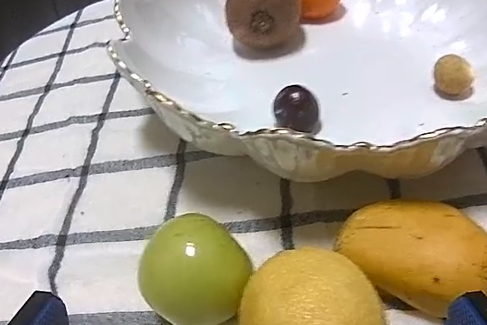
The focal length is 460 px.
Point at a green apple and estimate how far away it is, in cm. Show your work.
Position in the image: (194, 268)
Edge pixels: (156, 311), (231, 236)
Size in pixels = √((231 - 156)² + (311 - 236)²) = 106 px
Physical size ≈ 4.3 cm
Distance from the camera = focal length · physical size / size in pixels = 460 · 4.3 / 106 = 18.7 cm
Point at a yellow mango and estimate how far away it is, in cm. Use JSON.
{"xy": [419, 251], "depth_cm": 17.7}
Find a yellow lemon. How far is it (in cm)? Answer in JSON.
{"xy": [310, 316], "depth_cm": 14.3}
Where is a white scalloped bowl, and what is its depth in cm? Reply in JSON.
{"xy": [419, 0], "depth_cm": 34.3}
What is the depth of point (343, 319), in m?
0.142
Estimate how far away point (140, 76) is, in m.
0.252
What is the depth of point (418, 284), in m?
0.173
